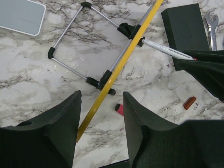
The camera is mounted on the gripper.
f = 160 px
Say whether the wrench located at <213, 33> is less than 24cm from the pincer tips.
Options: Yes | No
No
